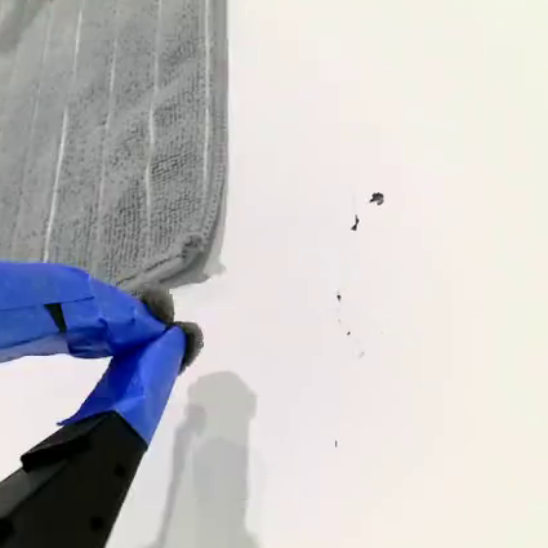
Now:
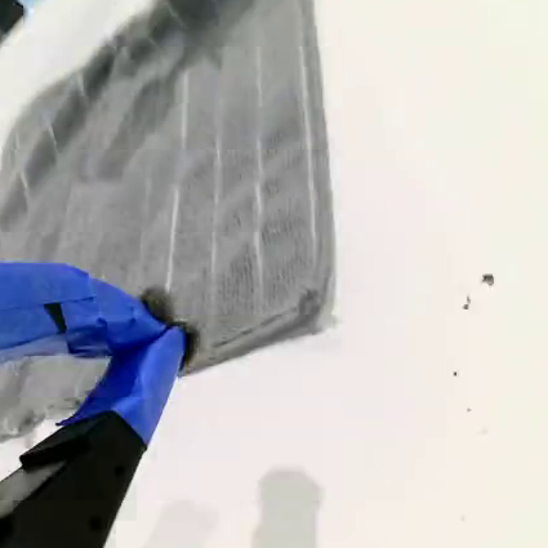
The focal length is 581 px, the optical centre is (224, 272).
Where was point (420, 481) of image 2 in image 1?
[301, 408]
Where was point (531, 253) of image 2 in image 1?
[420, 170]
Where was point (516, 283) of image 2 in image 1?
[403, 201]
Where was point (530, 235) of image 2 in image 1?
[420, 151]
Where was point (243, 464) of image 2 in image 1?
hidden
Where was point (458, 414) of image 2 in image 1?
[340, 339]
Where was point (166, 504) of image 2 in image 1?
hidden
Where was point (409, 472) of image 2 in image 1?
[290, 400]
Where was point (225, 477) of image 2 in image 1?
hidden
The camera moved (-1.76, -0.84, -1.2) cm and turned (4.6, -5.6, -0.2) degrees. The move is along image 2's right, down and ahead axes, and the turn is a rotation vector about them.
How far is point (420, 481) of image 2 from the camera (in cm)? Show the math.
In image 1: (301, 408)
Lens distortion: small
Corrected for the turn = (301, 408) rotated by (-4.6, 5.6, 0.2) degrees = (362, 462)
Parallax in x = 362 - 420 = -58 px
Pixels from centre = 362 - 224 = 138 px
Depth = (focal length * move right - pixels from centre * move ahead) / parallax = (581 * (-1.76) - 138 * (-1.2)) / (-58) = (-1022.56 - (-165.6)) / (-58) = -856.96 / (-58) = 14.8 cm
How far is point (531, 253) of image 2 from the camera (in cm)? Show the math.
In image 1: (420, 170)
Lens distortion: small
Corrected for the turn = (420, 170) rotated by (-4.6, 5.6, 0.2) degrees = (483, 215)
Parallax in x = 483 - 531 = -48 px
Pixels from centre = 483 - 224 = 259 px
Depth = (focal length * move right - pixels from centre * move ahead) / parallax = (581 * (-1.76) - 259 * (-1.2)) / (-48) = (-1022.56 - (-310.8)) / (-48) = -711.76 / (-48) = 14.8 cm
